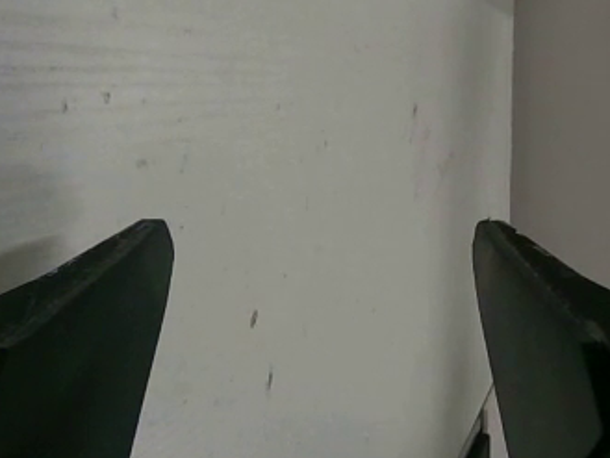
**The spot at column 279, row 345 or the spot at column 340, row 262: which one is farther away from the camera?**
the spot at column 340, row 262

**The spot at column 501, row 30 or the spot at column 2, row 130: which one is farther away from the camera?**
the spot at column 501, row 30

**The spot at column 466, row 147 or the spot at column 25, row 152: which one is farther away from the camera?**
the spot at column 466, row 147

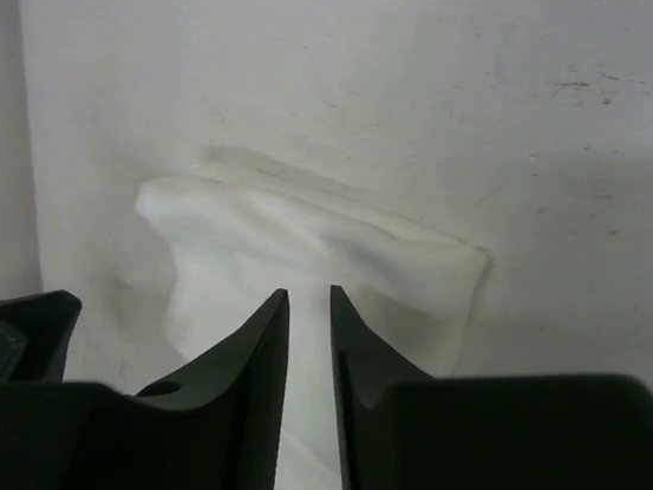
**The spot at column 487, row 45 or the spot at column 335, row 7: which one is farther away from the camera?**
the spot at column 335, row 7

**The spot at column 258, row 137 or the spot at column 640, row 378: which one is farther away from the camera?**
the spot at column 258, row 137

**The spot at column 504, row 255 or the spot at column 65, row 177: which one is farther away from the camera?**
the spot at column 65, row 177

